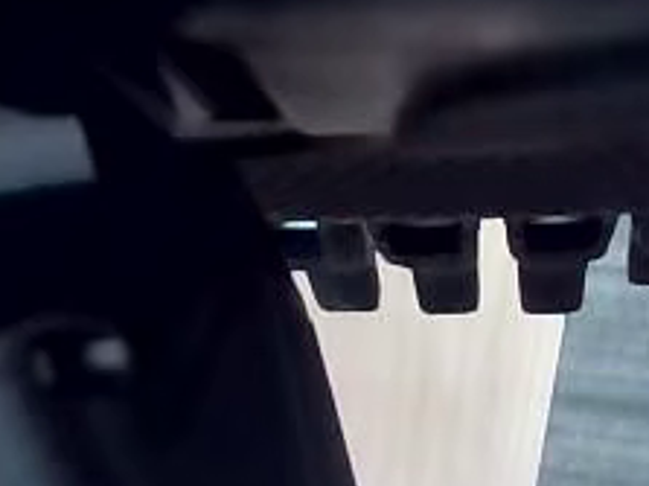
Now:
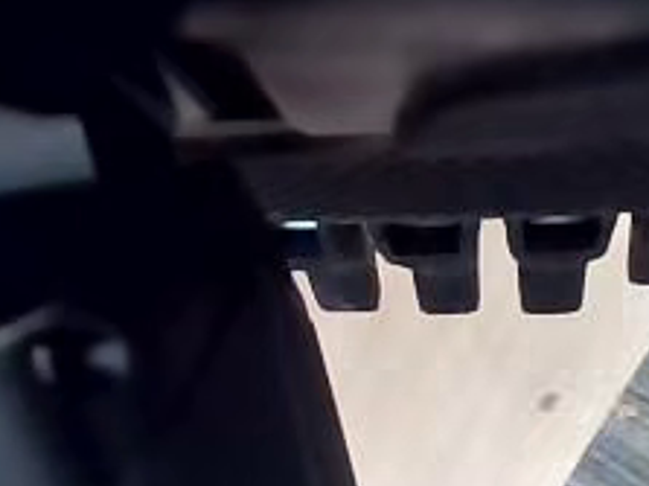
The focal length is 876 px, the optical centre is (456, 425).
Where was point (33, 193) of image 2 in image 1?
on the gripper
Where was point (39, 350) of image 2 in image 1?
on the gripper
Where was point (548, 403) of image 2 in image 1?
out of view
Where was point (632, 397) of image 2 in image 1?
out of view
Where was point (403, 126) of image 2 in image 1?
on the gripper
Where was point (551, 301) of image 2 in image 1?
on the gripper
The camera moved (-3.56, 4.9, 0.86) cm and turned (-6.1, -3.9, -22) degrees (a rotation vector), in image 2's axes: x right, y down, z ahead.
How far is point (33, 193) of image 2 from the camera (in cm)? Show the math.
In image 1: it moves with the camera, so can't triangulate
Depth ≈ 5.0 cm
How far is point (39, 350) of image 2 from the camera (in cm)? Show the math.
In image 1: it moves with the camera, so can't triangulate
Depth ≈ 4.8 cm
